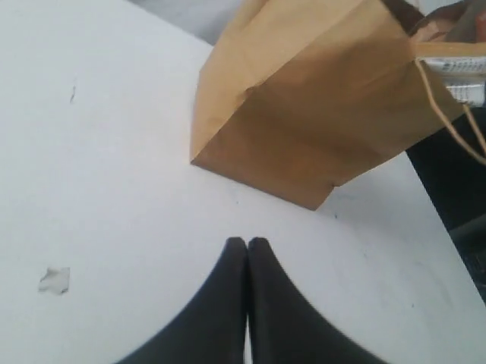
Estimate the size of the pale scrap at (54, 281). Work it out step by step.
Actual span ≈ 1.9 cm
Opposite edges: (54, 268), (54, 293)
Span in the image = 293 - 268 = 25 px
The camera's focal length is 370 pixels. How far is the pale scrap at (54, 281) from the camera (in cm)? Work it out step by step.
Depth = focal length × actual span / span in the image = 370 × 1.9 / 25 = 28.1 cm
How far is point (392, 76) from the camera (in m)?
0.354
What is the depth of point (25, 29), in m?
0.426
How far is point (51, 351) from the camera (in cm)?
25.2
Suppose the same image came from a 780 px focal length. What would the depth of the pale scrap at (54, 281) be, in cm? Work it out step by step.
Depth = focal length × actual span / span in the image = 780 × 1.9 / 25 = 59.3 cm
